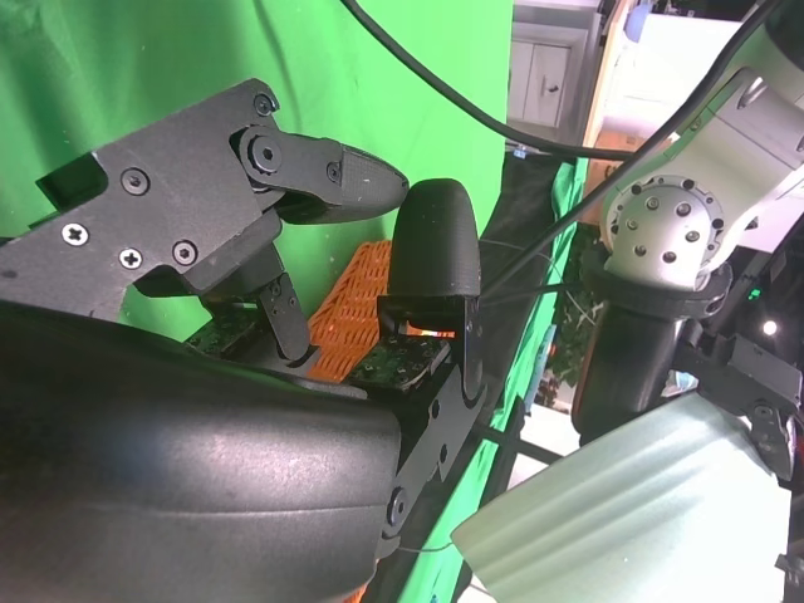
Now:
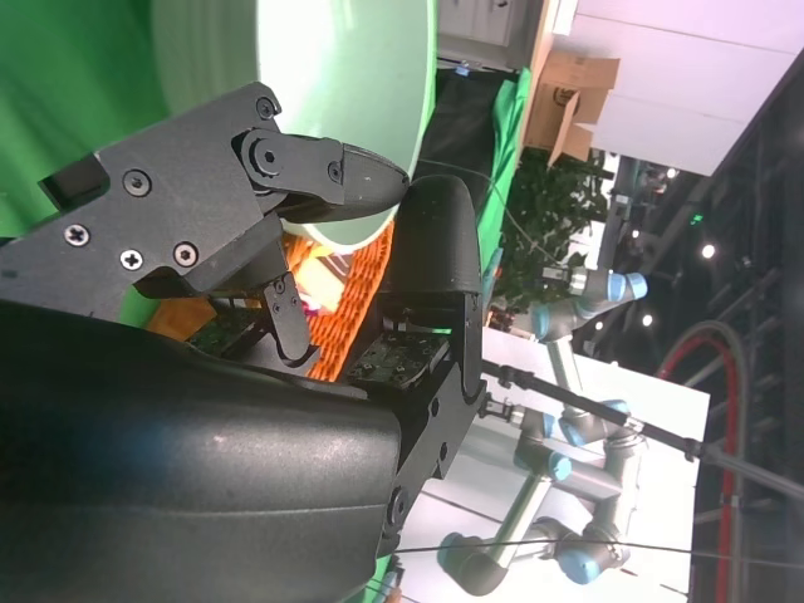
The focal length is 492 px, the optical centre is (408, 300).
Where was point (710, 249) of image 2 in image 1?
[772, 325]
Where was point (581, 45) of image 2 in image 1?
[631, 125]
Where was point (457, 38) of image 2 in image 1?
[509, 120]
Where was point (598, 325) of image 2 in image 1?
hidden
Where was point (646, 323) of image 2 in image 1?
hidden
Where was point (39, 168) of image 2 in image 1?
hidden
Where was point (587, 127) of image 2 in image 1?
hidden
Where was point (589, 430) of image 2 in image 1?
hidden
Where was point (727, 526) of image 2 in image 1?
out of view
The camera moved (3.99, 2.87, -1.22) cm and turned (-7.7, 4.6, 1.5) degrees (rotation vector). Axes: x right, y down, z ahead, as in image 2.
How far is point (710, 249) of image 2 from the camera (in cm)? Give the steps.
In image 1: (772, 325)
Lens distortion: small
Corrected for the turn = (772, 325) rotated by (7.7, -4.6, -1.5) degrees = (715, 251)
Shift in x = 715 − 710 = 5 px, too small to triangulate
Depth by eye ≈ 452.1 cm
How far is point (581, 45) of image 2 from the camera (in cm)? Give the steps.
In image 1: (631, 125)
Lens distortion: small
Corrected for the turn = (631, 125) rotated by (7.7, -4.6, -1.5) degrees = (591, 48)
Shift in x = 591 − 581 = 10 px
Pixels from centre = 591 − 408 = 183 px
Depth = (focal length × move right − pixels from centre × move ahead) / shift = (492 × 3.99 − 183 × (-1.22)) / 10 = (1963.08 − (-223.26)) / 10 = 2186.34 / 10 = 218.6 cm
